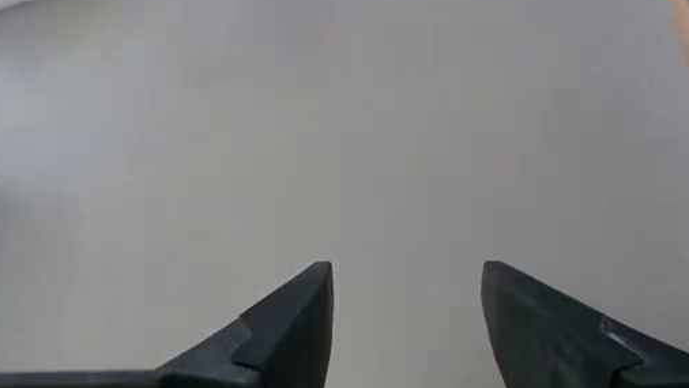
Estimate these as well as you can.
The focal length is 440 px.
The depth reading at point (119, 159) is 35.0 cm.
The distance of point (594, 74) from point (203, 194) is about 26.8 cm.
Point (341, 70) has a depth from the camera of 32.3 cm.
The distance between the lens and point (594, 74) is 26.6 cm.
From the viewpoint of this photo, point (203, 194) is 31.4 cm away.
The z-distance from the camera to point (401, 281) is 25.0 cm.
